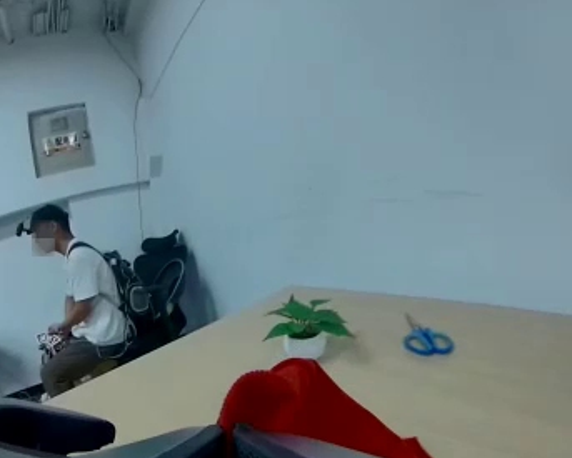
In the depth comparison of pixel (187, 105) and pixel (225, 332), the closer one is pixel (225, 332).
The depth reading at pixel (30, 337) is 116 cm.
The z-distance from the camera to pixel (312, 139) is 83 cm.
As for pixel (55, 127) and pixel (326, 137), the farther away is pixel (55, 127).
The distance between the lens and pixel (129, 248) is 174 cm.
